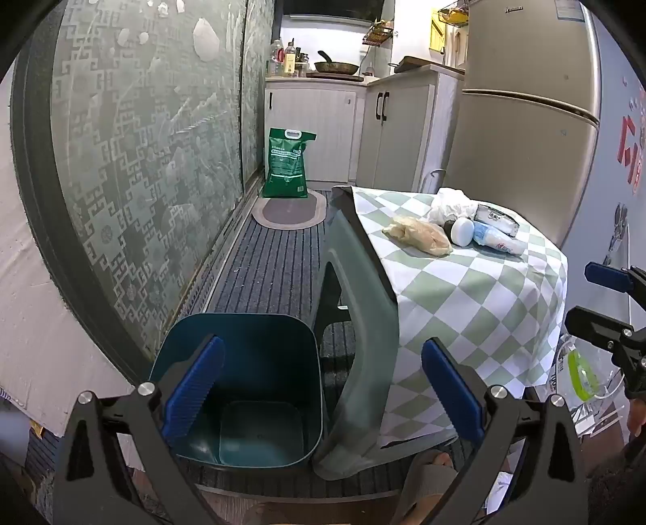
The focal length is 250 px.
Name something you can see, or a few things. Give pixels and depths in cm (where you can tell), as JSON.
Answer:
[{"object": "slipper", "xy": [432, 477]}, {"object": "striped mat", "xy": [267, 275], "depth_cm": 85.8}, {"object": "fridge", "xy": [525, 121]}, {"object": "patterned glass sliding door", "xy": [141, 162]}, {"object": "dark teal bin", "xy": [250, 388], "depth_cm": 45.7}, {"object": "green rice bag", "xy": [288, 164], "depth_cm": 132.2}]

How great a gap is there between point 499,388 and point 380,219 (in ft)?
0.666

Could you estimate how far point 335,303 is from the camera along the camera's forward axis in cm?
48.9

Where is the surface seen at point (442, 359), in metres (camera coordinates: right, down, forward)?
(0.049, 0.037, 0.087)

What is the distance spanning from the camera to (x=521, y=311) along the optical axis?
0.173 metres

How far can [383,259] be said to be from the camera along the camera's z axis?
0.184m

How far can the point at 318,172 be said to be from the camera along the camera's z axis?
4.833 ft

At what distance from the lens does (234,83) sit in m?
0.709

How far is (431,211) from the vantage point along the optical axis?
10.62 inches

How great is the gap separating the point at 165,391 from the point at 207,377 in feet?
0.080

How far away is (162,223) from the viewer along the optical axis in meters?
0.439

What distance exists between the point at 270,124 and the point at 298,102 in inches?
8.44

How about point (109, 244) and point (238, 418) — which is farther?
point (238, 418)

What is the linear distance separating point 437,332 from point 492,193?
0.406 meters

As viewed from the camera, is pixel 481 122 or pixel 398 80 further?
pixel 398 80

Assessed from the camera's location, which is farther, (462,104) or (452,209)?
(462,104)

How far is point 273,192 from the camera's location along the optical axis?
138.2 centimetres

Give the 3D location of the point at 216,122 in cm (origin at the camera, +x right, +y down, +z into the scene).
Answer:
(-33.2, -46.3, 64.1)
